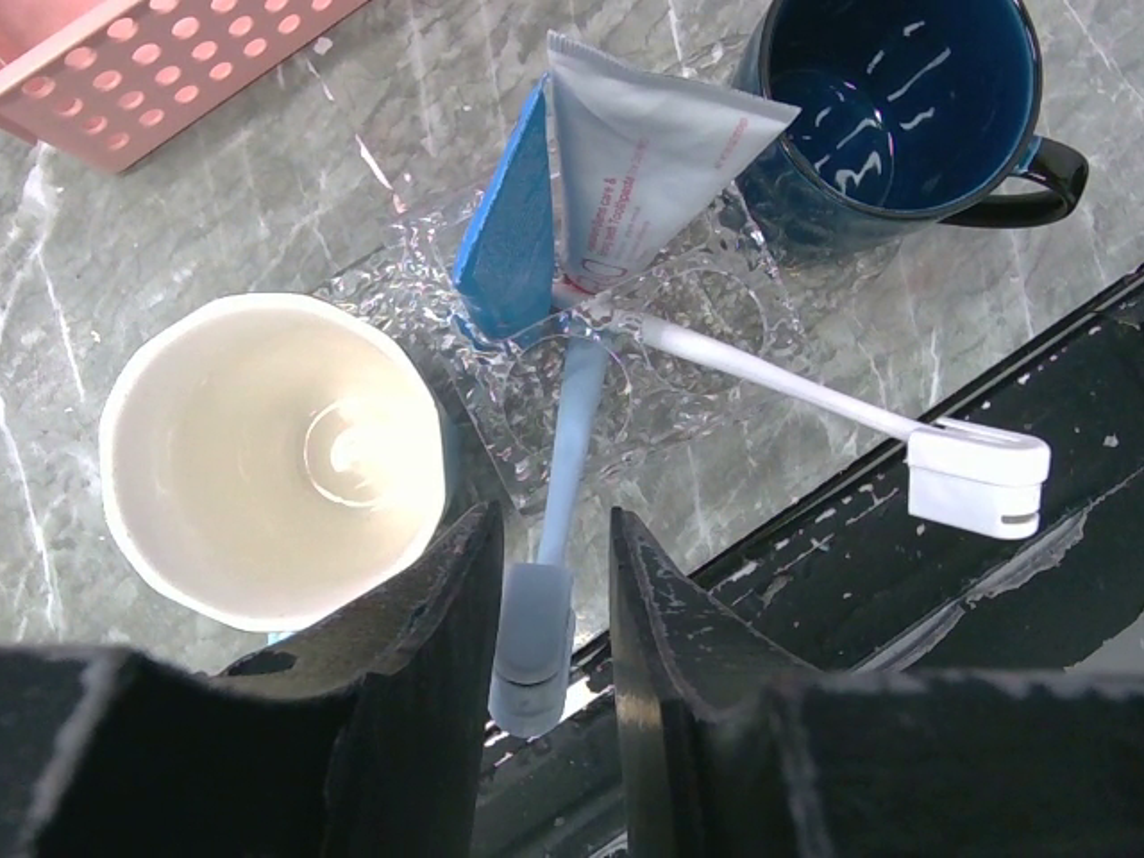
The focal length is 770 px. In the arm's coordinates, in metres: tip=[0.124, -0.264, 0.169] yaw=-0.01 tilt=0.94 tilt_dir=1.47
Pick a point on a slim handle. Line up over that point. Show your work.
Slim handle: pixel (1055, 168)
Where the gripper would land: (521, 497)
Error right in the picture ≈ 0.163 m
Error up in the picture ≈ 0.109 m
Picture right, in the arm's axes = (cos(yaw), sin(yaw)) = (cos(-0.01), sin(-0.01)) = (1.000, -0.010)
Picture up, in the arm's axes = (-sin(yaw), cos(yaw)) = (0.010, 1.000)
Move = error right · picture right + error up · picture up = 0.163 · (1.000, -0.010) + 0.109 · (0.010, 1.000) = (0.164, 0.107) m
Goal = tip + move = (0.124, -0.264) + (0.164, 0.107) = (0.288, -0.157) m
Length of the move = √(0.164² + 0.107²) = 0.196 m
Lined up to begin with (within 0.02 m)? 0.196 ≥ 0.02, so no
